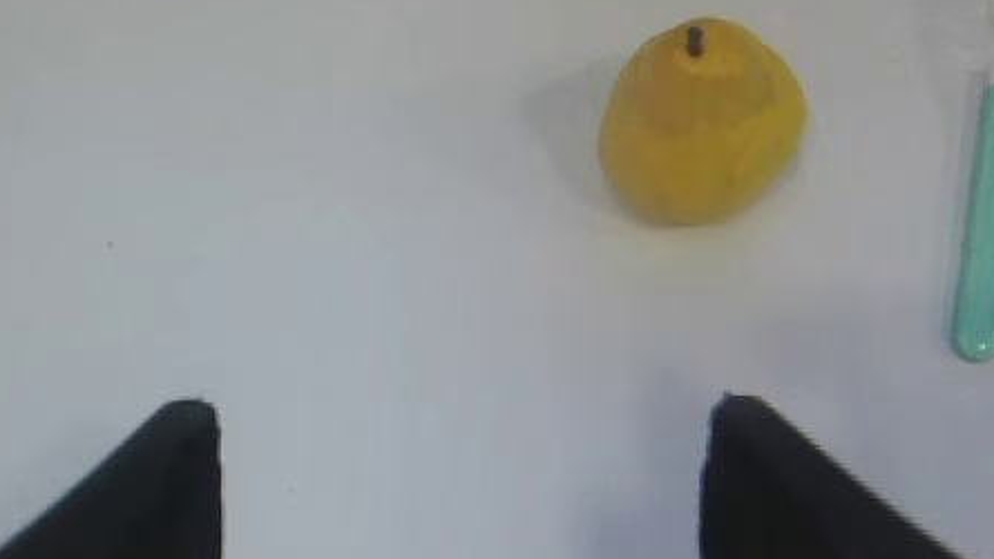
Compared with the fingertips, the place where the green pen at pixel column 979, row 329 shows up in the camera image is higher.
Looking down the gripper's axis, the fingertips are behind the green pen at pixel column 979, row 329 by 24.7 centimetres.
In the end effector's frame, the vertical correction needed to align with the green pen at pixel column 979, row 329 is 11.0 centimetres down.
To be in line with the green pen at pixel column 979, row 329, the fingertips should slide 18.5 centimetres right.
